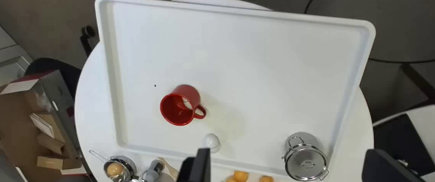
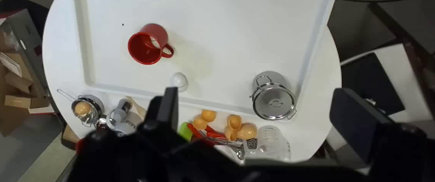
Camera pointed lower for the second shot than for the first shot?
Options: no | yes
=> yes
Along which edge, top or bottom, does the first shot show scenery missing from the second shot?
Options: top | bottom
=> top
